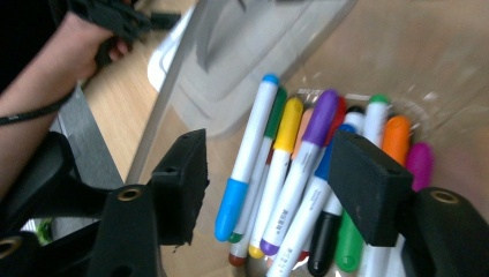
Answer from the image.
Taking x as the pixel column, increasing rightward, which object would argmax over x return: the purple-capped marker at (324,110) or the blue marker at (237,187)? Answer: the purple-capped marker
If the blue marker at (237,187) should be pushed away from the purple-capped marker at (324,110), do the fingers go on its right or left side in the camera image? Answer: right
